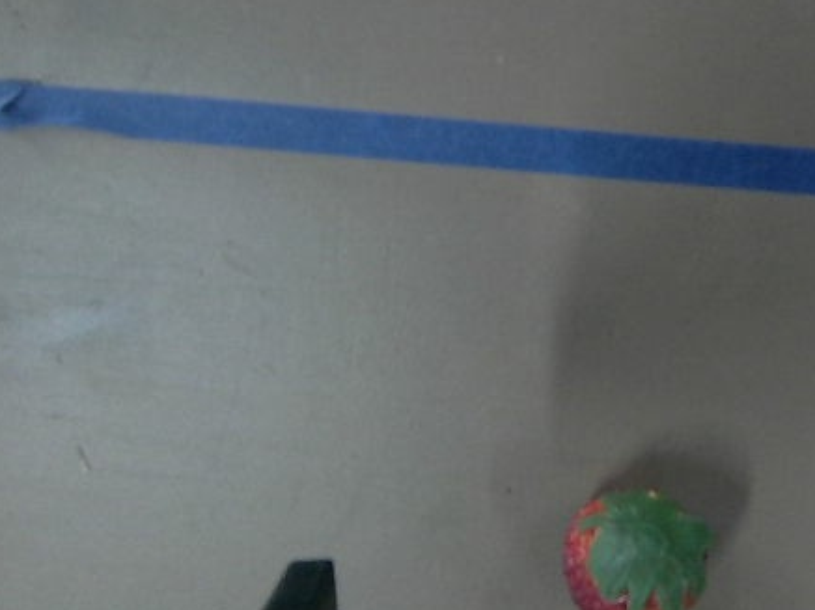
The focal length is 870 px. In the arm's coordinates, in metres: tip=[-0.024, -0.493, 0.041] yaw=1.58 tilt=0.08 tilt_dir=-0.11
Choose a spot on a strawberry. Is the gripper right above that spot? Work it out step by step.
Strawberry: at (635, 551)
Going straight down, the gripper lands at: (583, 469)
Offset right in the image ≈ 0.010 m
Offset up in the image ≈ -0.008 m
Image right, in the arm's axes = (cos(yaw), sin(yaw)) = (cos(1.58), sin(1.58)) = (-0.009, 1.000)
Image up, in the arm's axes = (-sin(yaw), cos(yaw)) = (-1.000, -0.009)
Move = offset right × image right + offset up × image up = 0.010 × (-0.009, 1.000) + (-0.008) × (-1.000, -0.009) = (0.008, 0.010) m
Target = tip + move = (-0.024, -0.493) + (0.008, 0.010) = (-0.016, -0.483) m
Length of the move = √(0.008² + 0.010²) = 0.013 m
Lined up (within 0.02 m)? 0.013 < 0.02, so yes
